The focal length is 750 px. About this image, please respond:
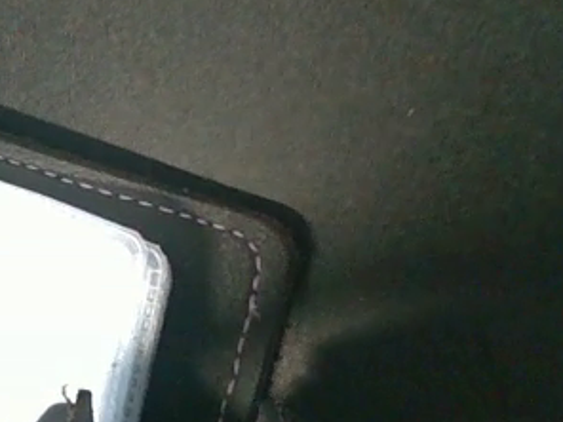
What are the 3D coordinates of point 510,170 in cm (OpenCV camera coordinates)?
(2.5, -0.5, 8.8)

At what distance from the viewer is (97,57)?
0.102 m

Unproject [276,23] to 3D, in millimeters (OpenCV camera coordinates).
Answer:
(-1, -23, 93)

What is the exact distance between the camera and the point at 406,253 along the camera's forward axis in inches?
3.67

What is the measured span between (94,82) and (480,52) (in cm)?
5.1

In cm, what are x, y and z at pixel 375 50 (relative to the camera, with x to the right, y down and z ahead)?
(1.1, -1.9, 9.0)

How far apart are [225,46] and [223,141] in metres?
0.012

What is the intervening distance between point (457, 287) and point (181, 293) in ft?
0.117

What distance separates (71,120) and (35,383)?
0.039 m

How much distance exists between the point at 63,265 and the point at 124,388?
0.063 ft

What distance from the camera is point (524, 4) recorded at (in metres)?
0.084

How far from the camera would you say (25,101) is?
10.7 centimetres

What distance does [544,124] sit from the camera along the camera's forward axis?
0.282ft

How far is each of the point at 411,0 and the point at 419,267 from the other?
0.031m

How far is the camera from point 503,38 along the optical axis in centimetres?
8.6

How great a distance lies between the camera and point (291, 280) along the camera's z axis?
0.098m

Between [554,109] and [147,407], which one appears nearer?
[554,109]

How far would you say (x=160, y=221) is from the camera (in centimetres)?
10.2

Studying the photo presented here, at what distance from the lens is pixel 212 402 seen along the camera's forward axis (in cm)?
10.3
